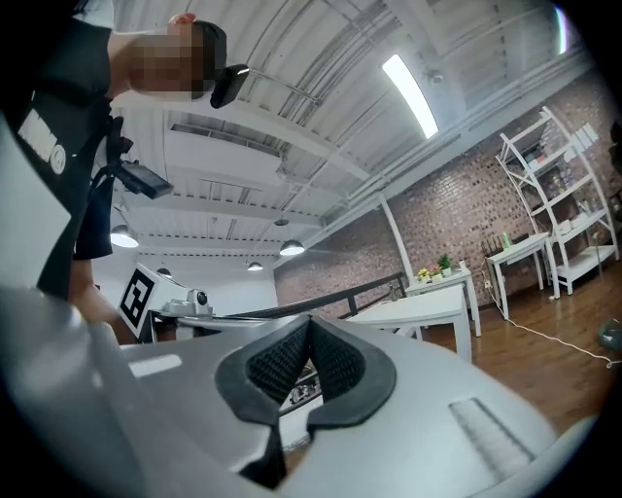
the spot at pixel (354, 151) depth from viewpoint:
204.7 cm
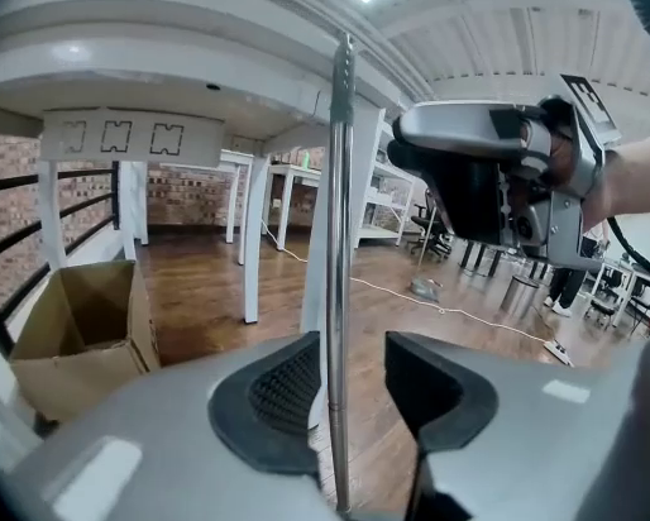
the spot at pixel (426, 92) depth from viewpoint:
204.0 cm
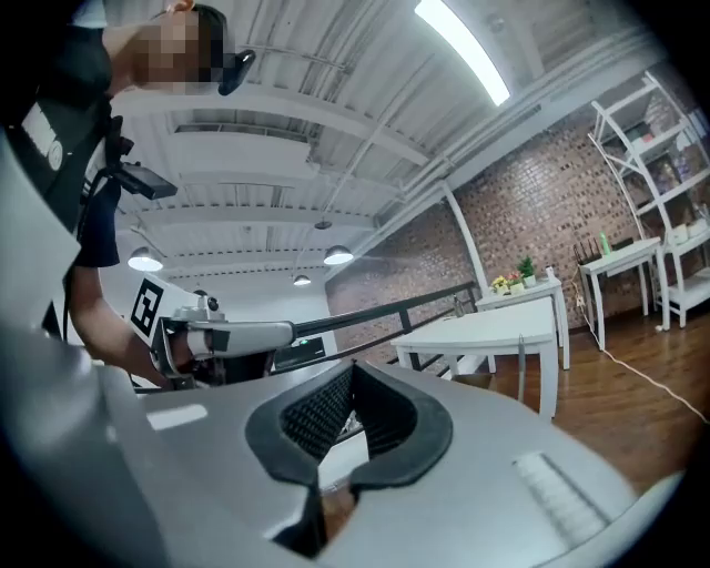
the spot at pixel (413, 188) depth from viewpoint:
232.4 cm
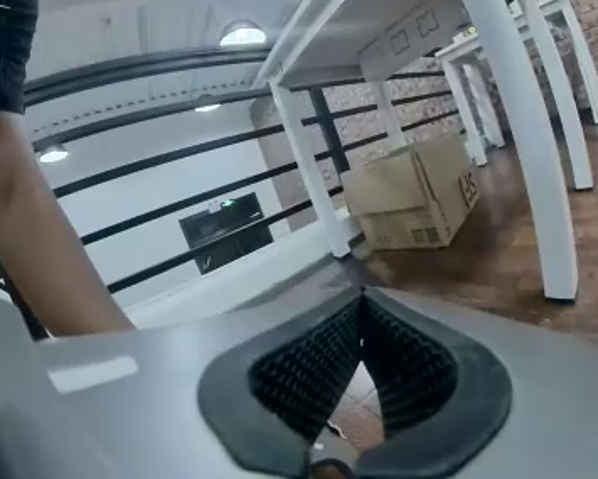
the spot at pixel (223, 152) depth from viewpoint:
555.7 cm
